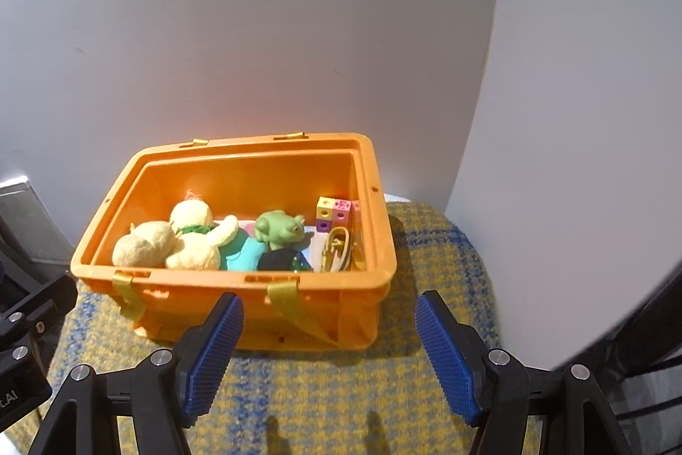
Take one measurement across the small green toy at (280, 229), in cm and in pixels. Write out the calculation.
Physical size ≈ 5.7 cm
Opposite edges: (255, 230), (303, 229)
Apparent size = √((303 - 255)² + (230 - 229)²) = 48 px
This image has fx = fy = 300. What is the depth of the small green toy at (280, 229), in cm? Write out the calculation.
Distance from the camera = focal length × physical size / apparent size = 300 × 5.7 / 48 = 35.6 cm
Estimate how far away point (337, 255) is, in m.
0.36
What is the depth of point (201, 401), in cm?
6.6
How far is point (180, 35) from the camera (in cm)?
27.1
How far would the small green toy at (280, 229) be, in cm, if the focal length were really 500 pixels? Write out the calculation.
Distance from the camera = focal length × physical size / apparent size = 500 × 5.7 / 48 = 59.4 cm
